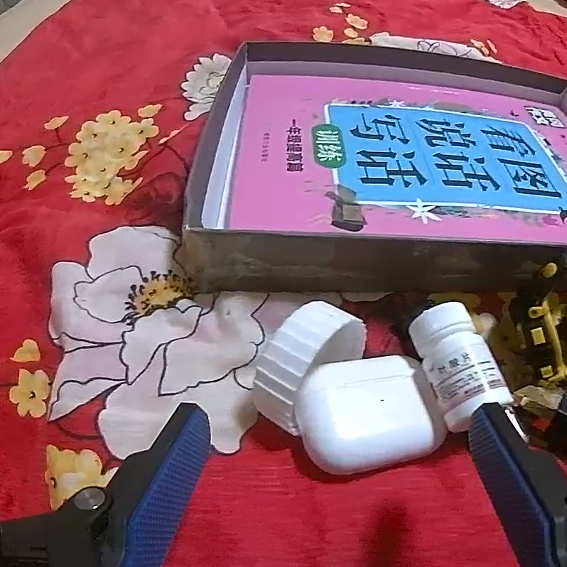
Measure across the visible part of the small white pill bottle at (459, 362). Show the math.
Actual size ≈ 2.6 cm
Edge pixels: (427, 379), (489, 348)
Apparent size = sqrt((489 - 427)^2 + (379 - 348)^2) = 69 px
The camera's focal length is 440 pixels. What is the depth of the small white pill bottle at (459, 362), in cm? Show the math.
Distance = focal length * actual size / apparent size = 440 * 2.6 / 69 = 16.6 cm
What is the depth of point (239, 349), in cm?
18.0
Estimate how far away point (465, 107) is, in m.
0.323
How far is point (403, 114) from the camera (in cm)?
30.2
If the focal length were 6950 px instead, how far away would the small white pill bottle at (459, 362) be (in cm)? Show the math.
Distance = focal length * actual size / apparent size = 6950 * 2.6 / 69 = 261.9 cm
